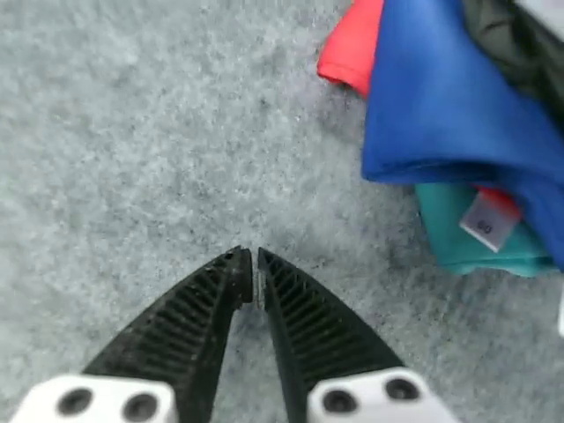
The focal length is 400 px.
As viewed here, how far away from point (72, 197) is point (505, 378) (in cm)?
16.7

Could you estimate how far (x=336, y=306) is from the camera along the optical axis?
0.104 metres

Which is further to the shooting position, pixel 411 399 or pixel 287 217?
pixel 287 217

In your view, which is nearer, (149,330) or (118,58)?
(149,330)

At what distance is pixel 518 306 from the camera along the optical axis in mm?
153

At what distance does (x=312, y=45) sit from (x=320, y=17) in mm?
10

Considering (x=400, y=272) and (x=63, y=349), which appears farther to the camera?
(x=400, y=272)

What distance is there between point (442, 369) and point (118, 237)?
4.82 inches

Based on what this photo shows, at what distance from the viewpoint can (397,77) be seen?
0.096m

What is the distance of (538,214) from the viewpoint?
0.097 m

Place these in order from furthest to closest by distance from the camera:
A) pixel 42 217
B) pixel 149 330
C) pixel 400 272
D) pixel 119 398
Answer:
pixel 400 272 > pixel 42 217 > pixel 149 330 > pixel 119 398

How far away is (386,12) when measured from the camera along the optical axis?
10.1cm

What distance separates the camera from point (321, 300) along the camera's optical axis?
0.106m

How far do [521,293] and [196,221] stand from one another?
0.410 feet

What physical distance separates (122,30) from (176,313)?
0.297 ft

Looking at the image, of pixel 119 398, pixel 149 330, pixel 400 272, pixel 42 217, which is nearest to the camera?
pixel 119 398

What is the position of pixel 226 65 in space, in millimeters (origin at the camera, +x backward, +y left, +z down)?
(-133, 17, -47)

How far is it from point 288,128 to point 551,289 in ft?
0.395

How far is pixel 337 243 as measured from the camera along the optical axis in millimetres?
139

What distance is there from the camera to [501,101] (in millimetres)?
81

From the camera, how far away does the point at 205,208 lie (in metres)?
0.131

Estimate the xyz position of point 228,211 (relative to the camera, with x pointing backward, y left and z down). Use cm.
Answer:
(-13.2, 1.6, 0.1)

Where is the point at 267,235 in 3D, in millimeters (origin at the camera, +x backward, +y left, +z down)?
(-134, 3, 10)
